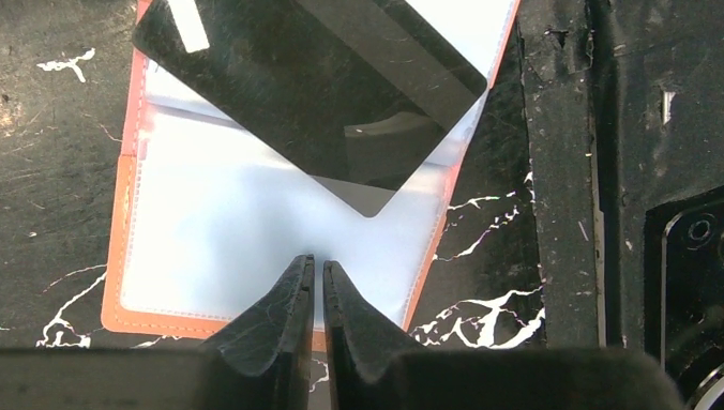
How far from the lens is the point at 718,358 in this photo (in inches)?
7.98

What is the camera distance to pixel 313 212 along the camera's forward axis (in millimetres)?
147

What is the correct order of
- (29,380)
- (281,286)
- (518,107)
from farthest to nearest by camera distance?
(518,107), (281,286), (29,380)

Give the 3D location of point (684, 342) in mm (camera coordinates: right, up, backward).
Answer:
(139, -59, -208)

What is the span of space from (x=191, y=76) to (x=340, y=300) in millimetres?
73

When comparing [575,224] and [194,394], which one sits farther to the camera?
[575,224]

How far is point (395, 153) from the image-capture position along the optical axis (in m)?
0.140

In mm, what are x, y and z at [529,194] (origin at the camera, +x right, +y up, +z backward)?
(59, 4, -169)

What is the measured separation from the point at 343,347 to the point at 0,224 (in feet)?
0.400

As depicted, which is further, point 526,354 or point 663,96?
point 663,96

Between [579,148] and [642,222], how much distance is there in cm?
4.3

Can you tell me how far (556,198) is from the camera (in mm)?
176

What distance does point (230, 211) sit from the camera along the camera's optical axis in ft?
0.469

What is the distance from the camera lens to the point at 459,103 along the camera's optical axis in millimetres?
138

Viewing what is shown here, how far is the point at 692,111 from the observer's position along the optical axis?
17.6 centimetres

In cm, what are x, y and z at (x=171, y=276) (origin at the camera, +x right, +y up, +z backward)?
(-6.2, -2.4, -14.7)

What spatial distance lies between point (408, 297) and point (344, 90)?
7.9 centimetres

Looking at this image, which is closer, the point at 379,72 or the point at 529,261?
the point at 379,72

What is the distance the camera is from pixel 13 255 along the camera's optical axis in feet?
0.445

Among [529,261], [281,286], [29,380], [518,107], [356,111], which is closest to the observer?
[29,380]

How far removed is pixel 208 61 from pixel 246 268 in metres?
0.066

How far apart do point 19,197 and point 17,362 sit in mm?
129

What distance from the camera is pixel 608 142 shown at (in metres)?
0.177
